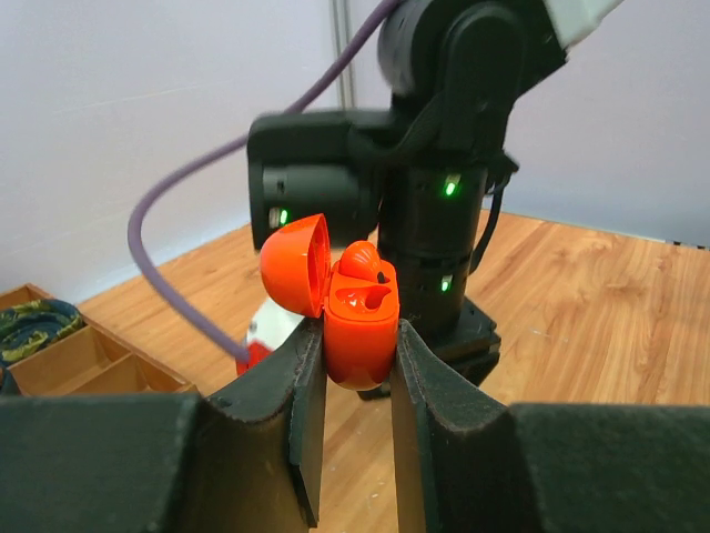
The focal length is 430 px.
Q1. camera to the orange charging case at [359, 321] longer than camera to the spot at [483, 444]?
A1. yes

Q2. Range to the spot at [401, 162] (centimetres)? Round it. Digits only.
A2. 20

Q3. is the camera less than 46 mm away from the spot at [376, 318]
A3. no

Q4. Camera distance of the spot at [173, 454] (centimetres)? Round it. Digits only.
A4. 4

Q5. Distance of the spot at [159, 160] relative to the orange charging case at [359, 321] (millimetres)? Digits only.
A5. 654

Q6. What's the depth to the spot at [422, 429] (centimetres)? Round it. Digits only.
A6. 7

